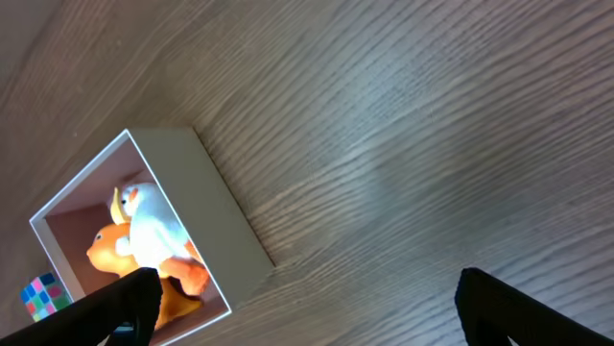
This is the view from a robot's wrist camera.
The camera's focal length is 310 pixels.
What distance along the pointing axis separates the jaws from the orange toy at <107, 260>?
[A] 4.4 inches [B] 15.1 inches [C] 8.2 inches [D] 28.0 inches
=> [C]
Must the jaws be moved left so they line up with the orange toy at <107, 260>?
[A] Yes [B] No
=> [A]
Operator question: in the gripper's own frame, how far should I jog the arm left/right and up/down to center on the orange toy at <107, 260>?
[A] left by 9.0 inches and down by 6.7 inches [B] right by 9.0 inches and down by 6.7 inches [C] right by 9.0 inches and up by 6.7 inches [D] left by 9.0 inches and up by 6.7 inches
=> [A]
